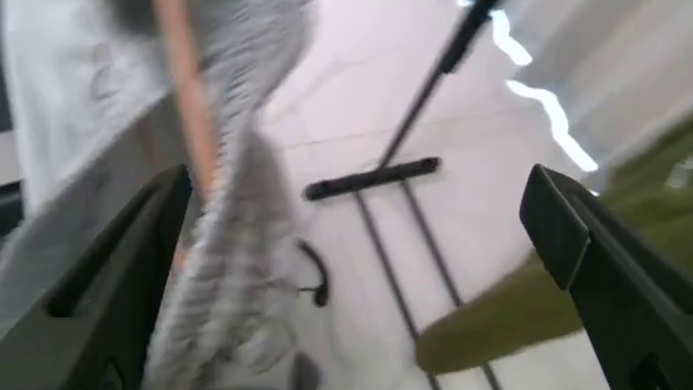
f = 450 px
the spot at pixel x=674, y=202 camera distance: 0.5 m
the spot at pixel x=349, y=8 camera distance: 1.5 m
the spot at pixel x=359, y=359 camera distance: 1.0 m
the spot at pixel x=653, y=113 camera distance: 1.2 m
